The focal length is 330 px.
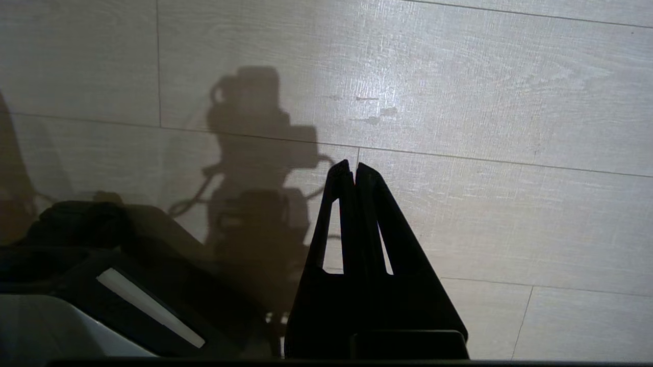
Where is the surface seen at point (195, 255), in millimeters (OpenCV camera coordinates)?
(-216, 117, 528)

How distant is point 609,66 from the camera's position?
45.5 cm

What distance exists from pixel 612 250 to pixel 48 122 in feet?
2.924

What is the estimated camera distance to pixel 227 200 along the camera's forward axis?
0.503 metres

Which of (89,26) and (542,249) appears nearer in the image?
(89,26)

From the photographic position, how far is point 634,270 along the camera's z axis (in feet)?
1.770

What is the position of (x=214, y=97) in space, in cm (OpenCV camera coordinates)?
(-16.3, -12.1, 46.2)

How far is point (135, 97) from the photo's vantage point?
18.17 inches

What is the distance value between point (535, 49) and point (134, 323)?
0.571 m

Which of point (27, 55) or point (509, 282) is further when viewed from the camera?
point (509, 282)

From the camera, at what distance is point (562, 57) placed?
451mm

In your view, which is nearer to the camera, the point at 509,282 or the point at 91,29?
the point at 91,29

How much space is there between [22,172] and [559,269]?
86.0cm

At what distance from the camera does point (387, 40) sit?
1.457 ft

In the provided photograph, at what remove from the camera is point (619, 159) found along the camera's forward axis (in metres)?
0.491

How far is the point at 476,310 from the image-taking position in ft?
1.829

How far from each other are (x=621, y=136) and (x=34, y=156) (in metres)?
0.870

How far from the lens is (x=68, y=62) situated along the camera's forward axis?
0.448 meters

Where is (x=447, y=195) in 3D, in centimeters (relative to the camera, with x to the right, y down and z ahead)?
(18.0, 2.0, 50.4)

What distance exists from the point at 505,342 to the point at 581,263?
18.6 centimetres

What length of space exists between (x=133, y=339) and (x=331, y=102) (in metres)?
0.354
